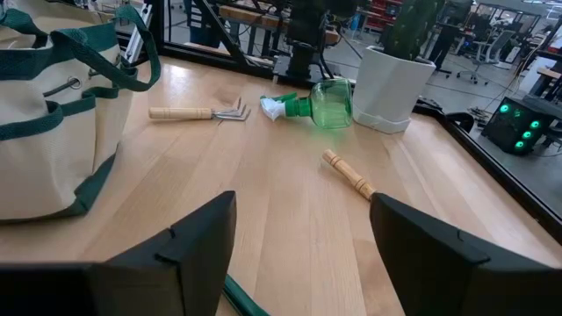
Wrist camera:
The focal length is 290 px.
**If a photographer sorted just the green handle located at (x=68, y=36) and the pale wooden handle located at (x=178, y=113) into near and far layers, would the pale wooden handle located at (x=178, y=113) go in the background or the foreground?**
the background

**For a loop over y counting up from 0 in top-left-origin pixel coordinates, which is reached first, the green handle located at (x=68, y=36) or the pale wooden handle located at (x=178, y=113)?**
the green handle

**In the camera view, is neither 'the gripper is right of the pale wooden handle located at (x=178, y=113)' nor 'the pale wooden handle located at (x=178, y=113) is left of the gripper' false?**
yes

